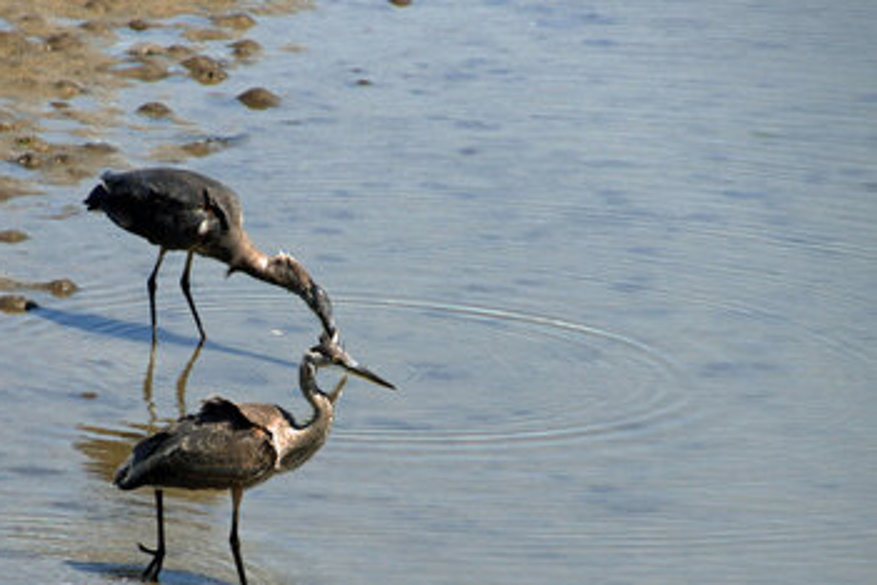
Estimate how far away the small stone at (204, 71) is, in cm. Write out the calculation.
Edge pixels: (183, 60), (224, 79)
Actual size ≈ 37.2 cm
Size in pixels = √((224 - 183)² + (79 - 60)²) = 45 px
Focal length ≈ 3690 px
Depth = focal length × actual size / size in pixels = 3690 × 37.2 / 45 = 3050.4 cm
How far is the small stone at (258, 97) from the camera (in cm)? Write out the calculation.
Edge pixels: (236, 98), (281, 99)
Actual size ≈ 35.2 cm
Size in pixels = √((281 - 236)² + (99 - 98)²) = 45 px
Depth = focal length × actual size / size in pixels = 3690 × 35.2 / 45 = 2886.4 cm
